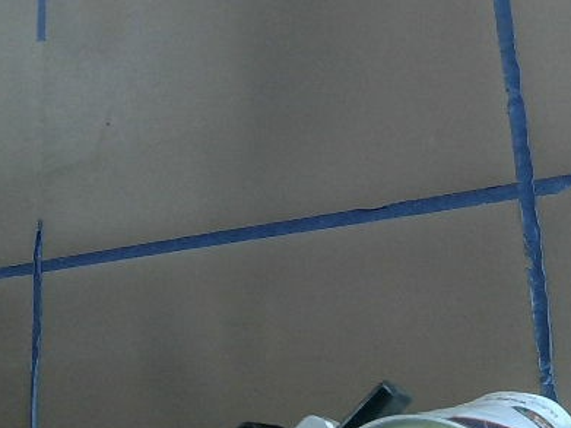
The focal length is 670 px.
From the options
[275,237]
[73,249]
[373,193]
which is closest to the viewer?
[373,193]

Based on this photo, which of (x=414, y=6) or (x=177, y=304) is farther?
(x=177, y=304)

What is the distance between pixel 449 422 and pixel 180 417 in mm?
306

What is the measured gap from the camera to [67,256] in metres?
0.562

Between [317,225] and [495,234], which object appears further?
[317,225]

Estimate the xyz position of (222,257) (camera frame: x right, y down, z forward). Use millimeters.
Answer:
(-46, 32, 492)

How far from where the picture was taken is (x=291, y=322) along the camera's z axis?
17.95 inches

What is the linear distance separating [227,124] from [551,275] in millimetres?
256

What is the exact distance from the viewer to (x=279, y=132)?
0.489 metres

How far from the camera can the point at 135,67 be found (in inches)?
22.27

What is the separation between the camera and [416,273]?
42.1cm

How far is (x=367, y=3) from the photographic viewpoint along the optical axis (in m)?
0.475

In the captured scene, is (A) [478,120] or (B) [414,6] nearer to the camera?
(A) [478,120]

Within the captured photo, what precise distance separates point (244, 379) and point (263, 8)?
0.273 metres

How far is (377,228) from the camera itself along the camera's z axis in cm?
44.0

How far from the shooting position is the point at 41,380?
1.809 ft

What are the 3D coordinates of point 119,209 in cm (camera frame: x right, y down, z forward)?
(-13.3, -0.3, 54.6)

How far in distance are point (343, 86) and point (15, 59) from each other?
33.5cm

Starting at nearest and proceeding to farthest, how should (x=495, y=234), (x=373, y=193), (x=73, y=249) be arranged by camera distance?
(x=495, y=234), (x=373, y=193), (x=73, y=249)

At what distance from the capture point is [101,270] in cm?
54.3

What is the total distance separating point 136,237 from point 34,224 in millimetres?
113

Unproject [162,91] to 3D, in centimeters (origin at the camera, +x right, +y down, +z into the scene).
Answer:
(-9.7, -9.7, 54.8)

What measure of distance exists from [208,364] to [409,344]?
151mm
